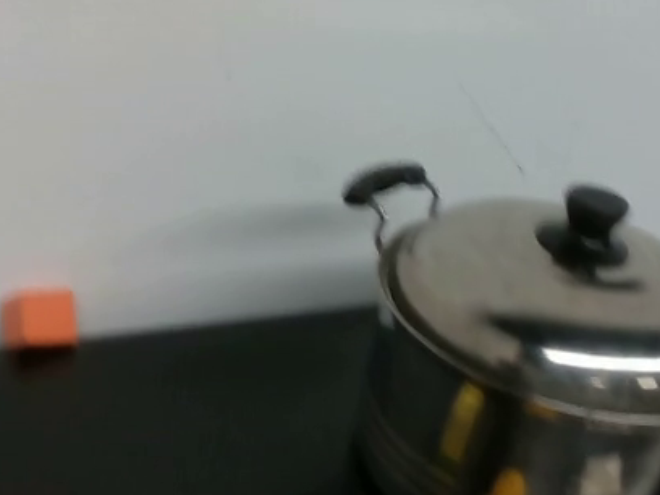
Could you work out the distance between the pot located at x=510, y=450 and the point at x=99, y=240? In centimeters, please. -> roughly 34 centimeters
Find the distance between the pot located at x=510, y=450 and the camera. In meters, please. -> roughly 0.50 meters
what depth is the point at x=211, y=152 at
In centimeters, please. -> roughly 69 centimeters
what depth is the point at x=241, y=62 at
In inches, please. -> roughly 26 inches
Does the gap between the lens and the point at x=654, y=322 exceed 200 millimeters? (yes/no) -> yes
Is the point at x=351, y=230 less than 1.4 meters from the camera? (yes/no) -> yes
